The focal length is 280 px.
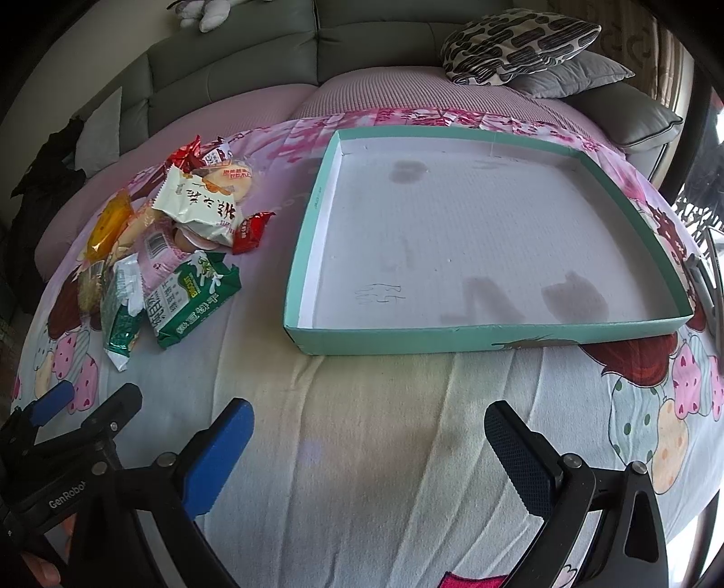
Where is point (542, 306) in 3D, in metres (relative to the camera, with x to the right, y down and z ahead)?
(0.109, -0.008, 0.149)

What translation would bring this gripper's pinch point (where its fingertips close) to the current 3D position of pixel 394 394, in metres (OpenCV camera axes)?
(0.013, 0.000, 0.004)

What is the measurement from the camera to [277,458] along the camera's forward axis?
0.393 ft

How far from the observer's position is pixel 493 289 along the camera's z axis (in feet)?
0.519

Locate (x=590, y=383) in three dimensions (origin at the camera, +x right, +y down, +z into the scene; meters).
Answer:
(0.130, 0.037, 0.121)

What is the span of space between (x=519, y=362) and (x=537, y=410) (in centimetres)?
2.9

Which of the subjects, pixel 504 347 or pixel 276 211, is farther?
pixel 276 211

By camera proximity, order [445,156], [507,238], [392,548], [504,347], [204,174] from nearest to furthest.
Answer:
[392,548] → [504,347] → [507,238] → [204,174] → [445,156]

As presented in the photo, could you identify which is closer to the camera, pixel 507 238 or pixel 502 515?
pixel 502 515

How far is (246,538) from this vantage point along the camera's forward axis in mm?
97

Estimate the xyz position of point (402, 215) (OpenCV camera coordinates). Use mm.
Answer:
(27, -78, 198)

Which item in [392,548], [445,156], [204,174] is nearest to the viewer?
[392,548]

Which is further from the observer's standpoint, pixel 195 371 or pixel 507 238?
pixel 507 238

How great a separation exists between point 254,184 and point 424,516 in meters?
0.312

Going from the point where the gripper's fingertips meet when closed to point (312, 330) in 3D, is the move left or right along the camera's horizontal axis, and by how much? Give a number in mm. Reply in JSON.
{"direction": "left", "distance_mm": 25}

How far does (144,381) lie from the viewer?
0.488 ft

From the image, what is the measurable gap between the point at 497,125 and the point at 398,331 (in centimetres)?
39.1

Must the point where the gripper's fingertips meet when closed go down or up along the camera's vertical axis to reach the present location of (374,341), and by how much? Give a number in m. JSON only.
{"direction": "up", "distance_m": 0.026}

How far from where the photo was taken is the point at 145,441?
0.413 feet

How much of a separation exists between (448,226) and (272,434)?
0.577 ft

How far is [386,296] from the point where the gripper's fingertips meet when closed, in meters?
0.061

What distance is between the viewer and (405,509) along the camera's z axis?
0.337ft

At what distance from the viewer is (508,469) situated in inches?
3.21

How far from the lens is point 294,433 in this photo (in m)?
0.126

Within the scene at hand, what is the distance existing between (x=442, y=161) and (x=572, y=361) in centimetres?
21.8

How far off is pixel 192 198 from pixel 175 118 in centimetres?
108.5

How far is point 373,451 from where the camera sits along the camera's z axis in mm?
119
